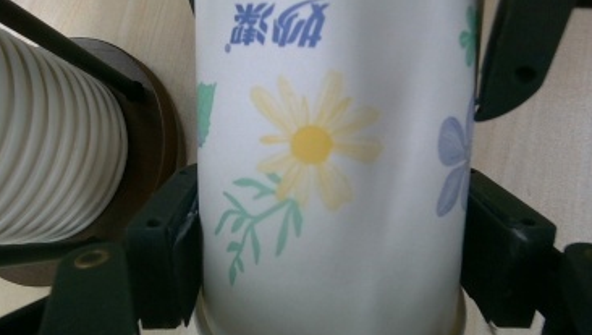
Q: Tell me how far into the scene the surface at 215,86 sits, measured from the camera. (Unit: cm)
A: Roughly 5.4 centimetres.
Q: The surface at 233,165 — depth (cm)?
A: Its depth is about 5.3 centimetres.
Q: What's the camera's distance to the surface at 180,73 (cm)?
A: Around 15.4 centimetres.
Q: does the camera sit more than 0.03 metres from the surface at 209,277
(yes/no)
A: yes
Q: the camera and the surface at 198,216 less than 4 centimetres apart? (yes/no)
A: no
